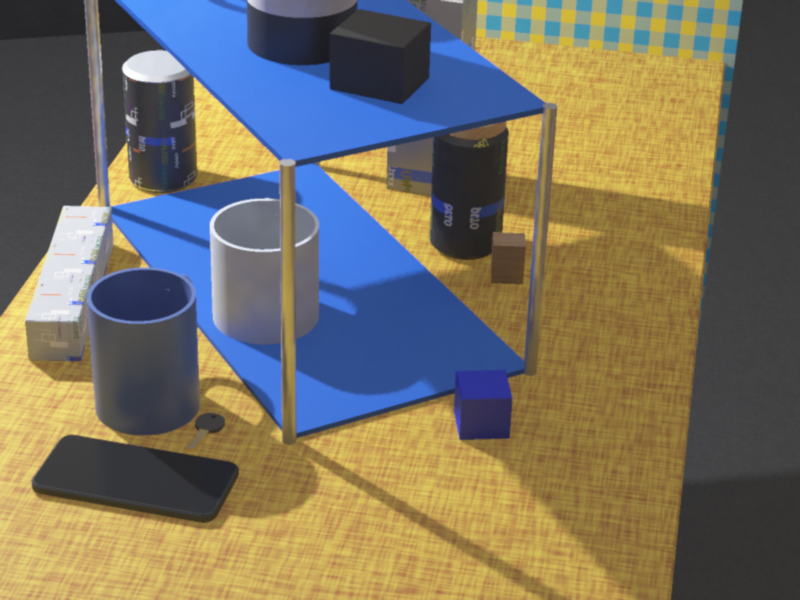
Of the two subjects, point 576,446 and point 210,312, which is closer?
point 576,446

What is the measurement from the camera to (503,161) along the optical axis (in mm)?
1620

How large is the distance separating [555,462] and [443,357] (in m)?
0.159

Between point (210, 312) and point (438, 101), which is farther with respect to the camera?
point (210, 312)

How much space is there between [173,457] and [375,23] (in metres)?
0.361

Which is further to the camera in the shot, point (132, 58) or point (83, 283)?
point (132, 58)

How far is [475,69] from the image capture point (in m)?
1.434

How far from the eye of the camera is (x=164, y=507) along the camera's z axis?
1.328m

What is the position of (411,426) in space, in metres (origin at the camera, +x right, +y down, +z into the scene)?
(0.009, 0.099, 1.436)

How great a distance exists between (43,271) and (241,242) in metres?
0.168

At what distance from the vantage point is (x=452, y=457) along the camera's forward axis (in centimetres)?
140.2

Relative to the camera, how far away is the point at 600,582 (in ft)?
4.204

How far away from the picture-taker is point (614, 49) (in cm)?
207.0

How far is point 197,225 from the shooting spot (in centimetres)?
169.1

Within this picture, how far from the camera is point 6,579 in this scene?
1.268 meters

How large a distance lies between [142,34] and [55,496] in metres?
2.782

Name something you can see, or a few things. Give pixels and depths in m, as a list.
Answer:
- key (206,428): 1.420 m

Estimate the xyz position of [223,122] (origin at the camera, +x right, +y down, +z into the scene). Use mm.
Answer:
(-182, -183, 1888)
